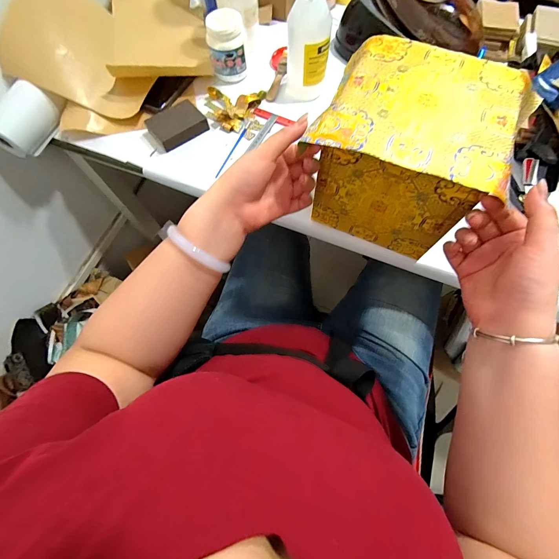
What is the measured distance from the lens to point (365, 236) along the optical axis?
42.9 cm

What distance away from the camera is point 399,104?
29.6 centimetres

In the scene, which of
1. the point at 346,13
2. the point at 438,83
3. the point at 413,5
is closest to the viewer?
the point at 438,83

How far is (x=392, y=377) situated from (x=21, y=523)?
0.467 meters

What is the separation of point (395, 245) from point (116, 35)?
0.692 meters

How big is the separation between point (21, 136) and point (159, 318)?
0.511 m

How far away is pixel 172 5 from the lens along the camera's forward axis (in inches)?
24.75

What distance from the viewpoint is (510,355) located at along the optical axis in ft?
0.844

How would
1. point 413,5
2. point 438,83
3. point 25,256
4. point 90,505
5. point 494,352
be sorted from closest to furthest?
point 90,505 → point 494,352 → point 438,83 → point 413,5 → point 25,256

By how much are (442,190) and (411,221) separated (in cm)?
6.5

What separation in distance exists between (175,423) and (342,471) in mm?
132

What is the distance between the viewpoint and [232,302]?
58.6 cm

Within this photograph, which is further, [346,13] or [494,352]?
[346,13]

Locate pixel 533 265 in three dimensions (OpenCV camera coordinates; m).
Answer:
(0.226, -0.012, 0.245)

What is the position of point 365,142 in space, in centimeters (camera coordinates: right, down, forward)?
(8.7, -13.9, 27.8)

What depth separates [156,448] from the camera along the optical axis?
0.618 ft

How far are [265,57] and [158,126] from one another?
289 millimetres

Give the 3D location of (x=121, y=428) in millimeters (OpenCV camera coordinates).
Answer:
(-112, 105, 194)

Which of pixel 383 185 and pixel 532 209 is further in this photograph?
pixel 383 185

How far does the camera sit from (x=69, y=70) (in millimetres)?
506

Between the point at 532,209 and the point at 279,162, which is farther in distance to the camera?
the point at 279,162

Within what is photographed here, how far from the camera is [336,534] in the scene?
17.4 cm

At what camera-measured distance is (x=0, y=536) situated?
13.4 cm
